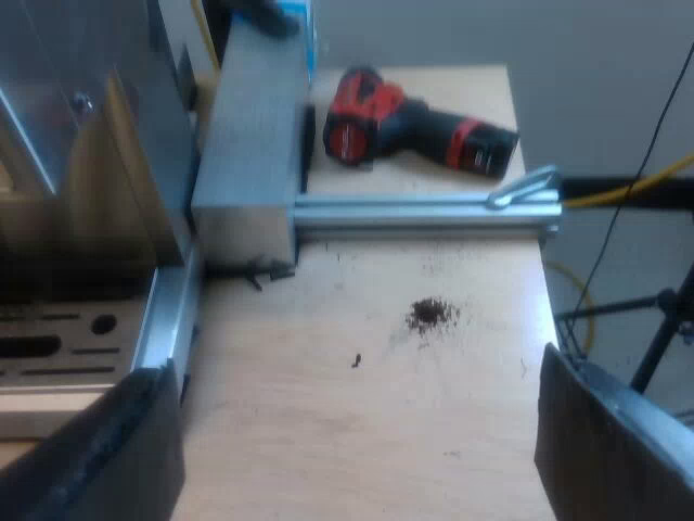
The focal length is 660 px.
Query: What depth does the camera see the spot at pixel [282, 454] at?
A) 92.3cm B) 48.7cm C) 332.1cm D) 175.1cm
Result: B)
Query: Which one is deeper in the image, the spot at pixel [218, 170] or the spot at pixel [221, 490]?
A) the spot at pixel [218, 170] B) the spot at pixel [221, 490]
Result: A)
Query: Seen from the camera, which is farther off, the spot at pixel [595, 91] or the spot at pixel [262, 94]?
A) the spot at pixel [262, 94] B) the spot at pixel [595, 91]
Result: B)
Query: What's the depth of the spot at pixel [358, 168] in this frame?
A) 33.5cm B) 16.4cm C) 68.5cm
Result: C)
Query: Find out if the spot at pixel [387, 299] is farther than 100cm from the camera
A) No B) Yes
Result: A)
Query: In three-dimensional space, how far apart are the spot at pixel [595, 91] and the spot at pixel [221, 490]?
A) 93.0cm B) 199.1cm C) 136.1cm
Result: C)
